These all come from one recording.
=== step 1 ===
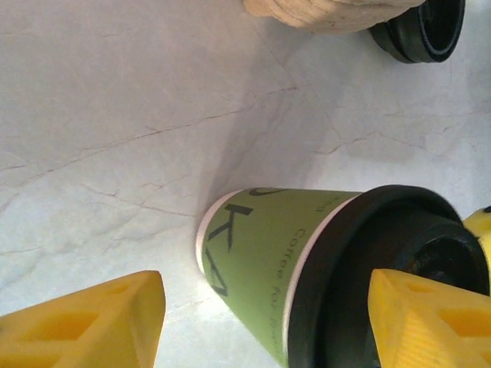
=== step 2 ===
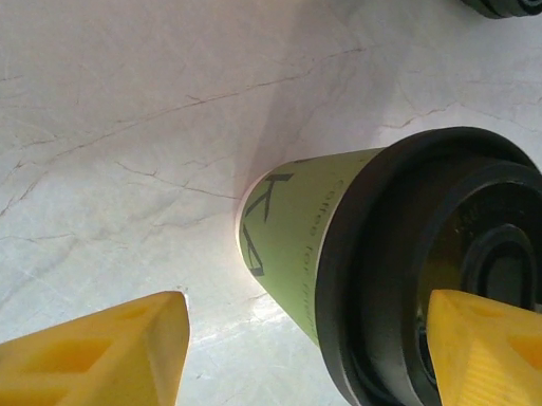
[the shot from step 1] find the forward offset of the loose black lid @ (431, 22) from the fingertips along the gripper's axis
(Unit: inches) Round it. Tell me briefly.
9 in along the approach axis.
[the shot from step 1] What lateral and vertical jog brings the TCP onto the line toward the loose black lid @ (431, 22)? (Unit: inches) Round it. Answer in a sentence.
5 in right and 2 in up should do it.
